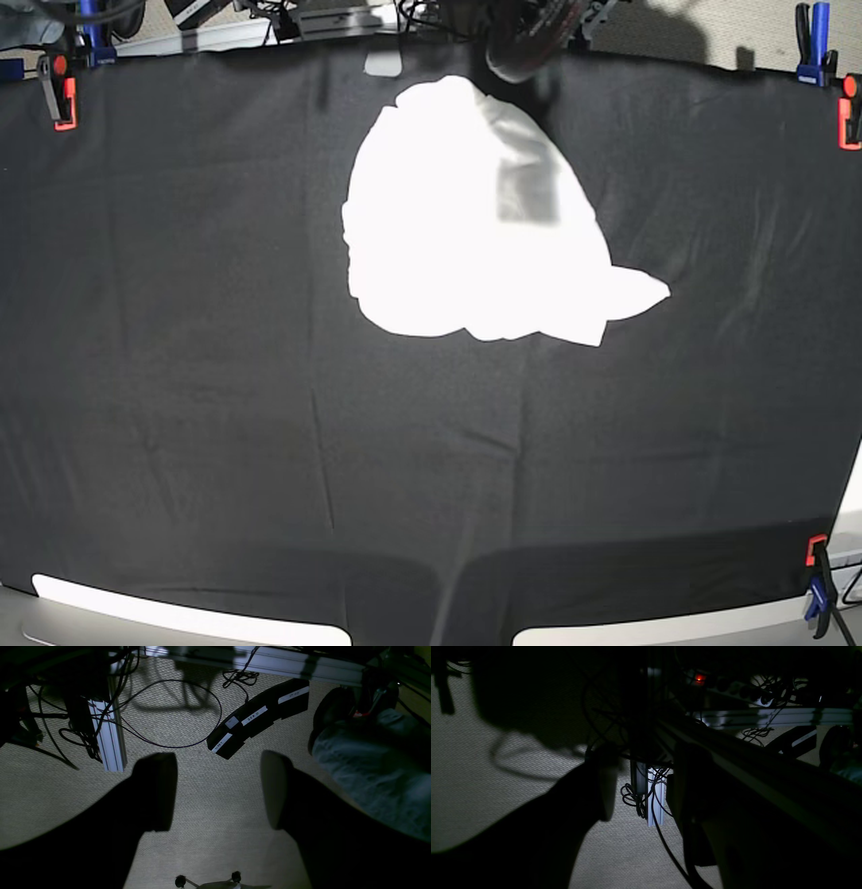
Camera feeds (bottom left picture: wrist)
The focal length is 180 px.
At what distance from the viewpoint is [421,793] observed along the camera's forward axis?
1.319ft

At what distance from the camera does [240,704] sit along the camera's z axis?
2.392 ft

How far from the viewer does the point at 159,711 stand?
2.275 feet

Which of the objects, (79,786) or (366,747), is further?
(79,786)

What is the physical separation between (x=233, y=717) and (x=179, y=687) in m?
0.23

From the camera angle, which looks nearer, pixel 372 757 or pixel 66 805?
pixel 372 757

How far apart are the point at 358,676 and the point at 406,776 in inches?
15.71

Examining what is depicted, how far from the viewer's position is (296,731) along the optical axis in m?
0.83

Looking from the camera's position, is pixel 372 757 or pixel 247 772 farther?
pixel 247 772

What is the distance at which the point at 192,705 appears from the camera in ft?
2.31

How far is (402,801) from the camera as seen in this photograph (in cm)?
43.3

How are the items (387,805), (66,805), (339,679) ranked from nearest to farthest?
(387,805) < (339,679) < (66,805)

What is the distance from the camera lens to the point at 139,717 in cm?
69.1

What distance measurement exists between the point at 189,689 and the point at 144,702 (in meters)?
0.17

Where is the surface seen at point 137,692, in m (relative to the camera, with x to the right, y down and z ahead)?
(-0.276, -0.262, 0.644)

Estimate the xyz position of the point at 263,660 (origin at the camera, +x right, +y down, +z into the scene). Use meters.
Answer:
(0.148, -0.335, 0.576)

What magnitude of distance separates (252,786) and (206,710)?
469mm

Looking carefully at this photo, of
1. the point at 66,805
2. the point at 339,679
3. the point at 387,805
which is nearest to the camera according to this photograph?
the point at 387,805

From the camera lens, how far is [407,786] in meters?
0.43

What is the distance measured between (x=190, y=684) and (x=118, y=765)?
407mm

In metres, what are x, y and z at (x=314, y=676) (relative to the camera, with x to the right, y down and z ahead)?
(0.339, -0.315, 0.632)

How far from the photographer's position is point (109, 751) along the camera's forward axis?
0.67 m

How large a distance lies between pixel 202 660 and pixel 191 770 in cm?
45.6
